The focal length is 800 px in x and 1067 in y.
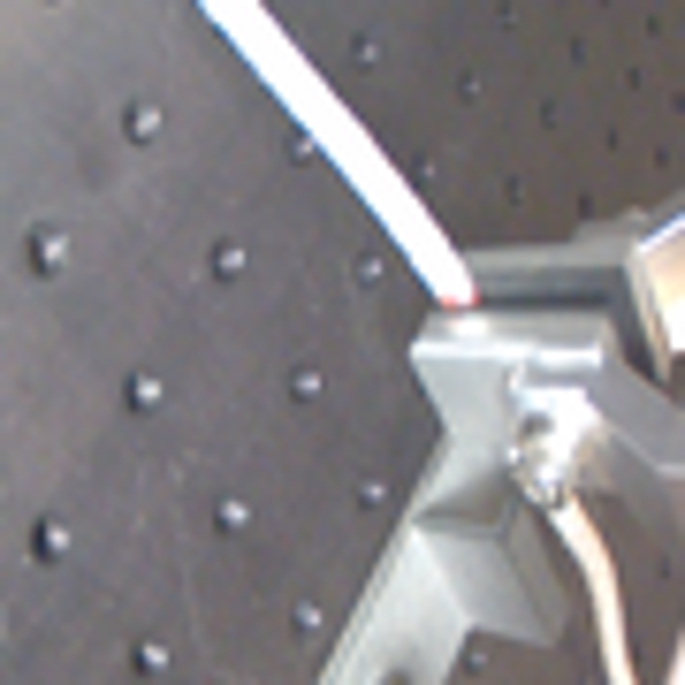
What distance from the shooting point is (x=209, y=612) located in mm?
142

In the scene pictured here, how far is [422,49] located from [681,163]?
139 mm

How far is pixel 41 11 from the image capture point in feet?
0.400

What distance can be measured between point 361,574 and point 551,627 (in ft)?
0.140

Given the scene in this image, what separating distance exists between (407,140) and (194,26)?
0.056 metres

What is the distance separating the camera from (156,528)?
5.31 inches

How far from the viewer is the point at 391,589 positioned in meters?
0.168

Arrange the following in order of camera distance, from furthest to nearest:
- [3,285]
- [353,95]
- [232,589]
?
[353,95], [232,589], [3,285]

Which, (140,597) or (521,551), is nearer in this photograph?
(140,597)

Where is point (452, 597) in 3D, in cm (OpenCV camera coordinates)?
(2.6, 4.4, 18.1)

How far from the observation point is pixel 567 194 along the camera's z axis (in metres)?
0.220

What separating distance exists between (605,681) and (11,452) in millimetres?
189

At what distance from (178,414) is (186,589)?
24 millimetres

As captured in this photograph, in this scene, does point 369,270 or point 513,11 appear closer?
point 369,270

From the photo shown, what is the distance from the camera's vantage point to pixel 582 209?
9.14 inches

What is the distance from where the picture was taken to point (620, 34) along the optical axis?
0.246 m

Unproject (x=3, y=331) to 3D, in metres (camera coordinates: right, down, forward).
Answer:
(-0.053, -0.001, 0.118)

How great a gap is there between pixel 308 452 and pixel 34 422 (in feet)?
0.185

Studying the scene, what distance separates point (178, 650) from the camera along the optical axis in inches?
5.41

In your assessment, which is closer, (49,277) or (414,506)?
(49,277)

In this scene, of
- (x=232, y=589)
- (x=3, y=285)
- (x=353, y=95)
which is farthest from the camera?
(x=353, y=95)

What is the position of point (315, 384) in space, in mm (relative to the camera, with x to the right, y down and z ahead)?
(-5, 6, 160)

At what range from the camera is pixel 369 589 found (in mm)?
167
